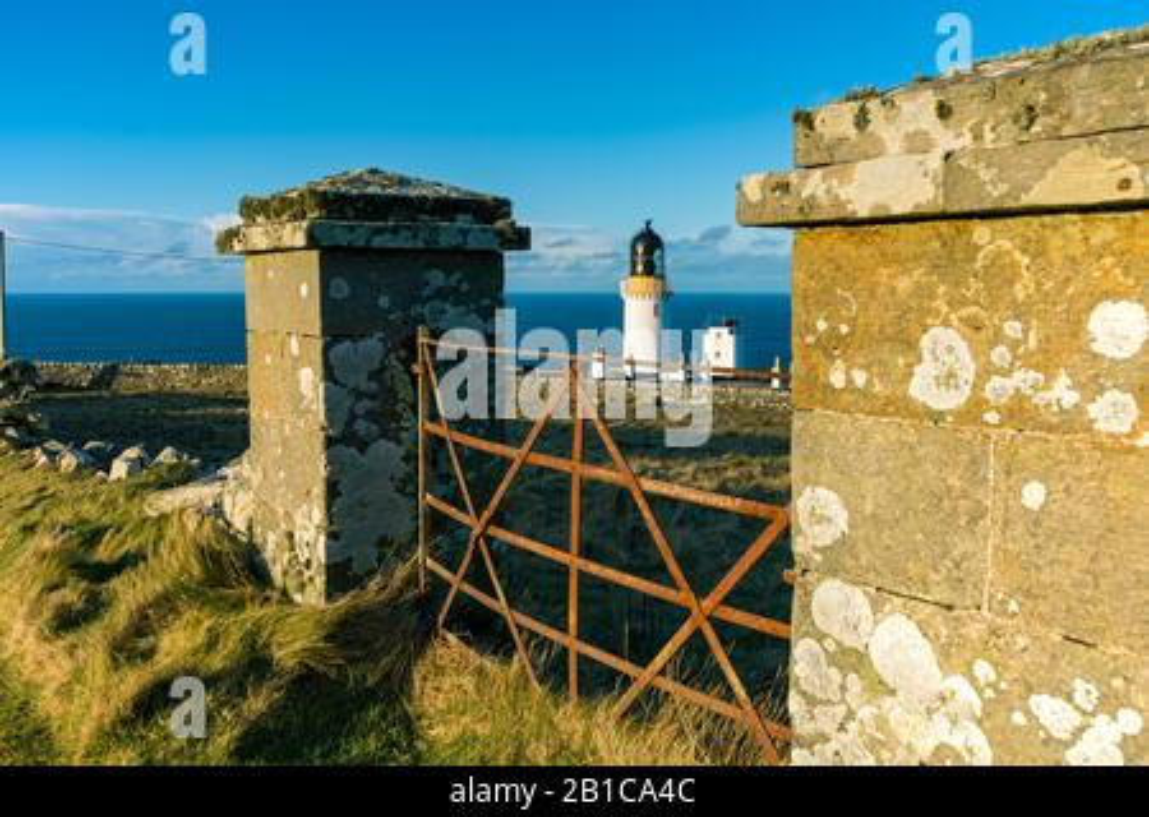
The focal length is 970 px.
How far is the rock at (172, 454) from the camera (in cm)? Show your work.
Edges: (153, 458), (188, 458)
Actual span: about 28.1 cm
Apparent span = 188 - 153 = 35 px
Depth = focal length * actual span / apparent span = 970 * 28.1 / 35 = 778.8 cm
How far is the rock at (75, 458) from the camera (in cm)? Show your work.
Edges: (57, 460), (94, 460)
Actual span: about 30.1 cm
Apparent span = 94 - 57 = 37 px
Depth = focal length * actual span / apparent span = 970 * 30.1 / 37 = 789.1 cm
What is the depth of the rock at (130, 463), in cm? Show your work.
Edges: (107, 474), (147, 455)
Actual span: about 33.9 cm
Apparent span = sqrt((147 - 107)^2 + (474 - 455)^2) = 44 px
Depth = focal length * actual span / apparent span = 970 * 33.9 / 44 = 747.3 cm
